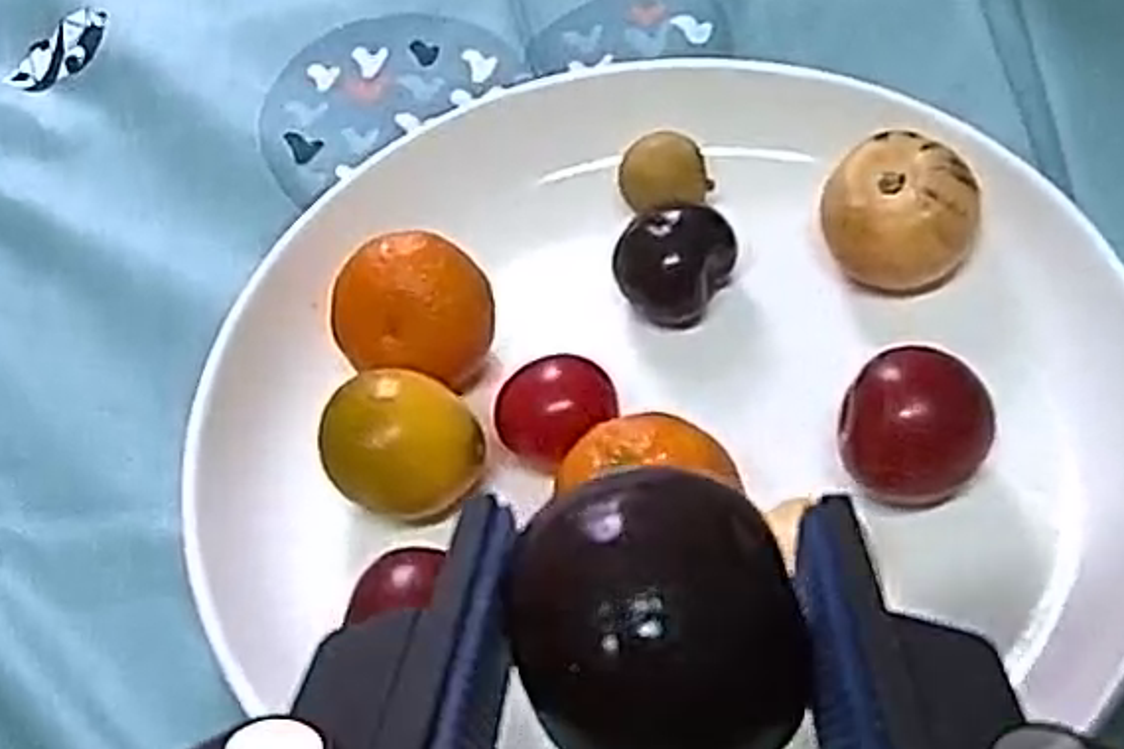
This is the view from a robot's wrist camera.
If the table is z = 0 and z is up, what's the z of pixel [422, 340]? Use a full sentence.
Measured up from the table, pixel [422, 340] is at 2.9 centimeters.
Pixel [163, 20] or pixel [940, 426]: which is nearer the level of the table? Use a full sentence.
The one that's lower is pixel [163, 20].
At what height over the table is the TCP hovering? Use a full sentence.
The tool tip's height over the table is 16.3 centimeters.
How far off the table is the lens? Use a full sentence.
The camera is 28.6 centimeters above the table.
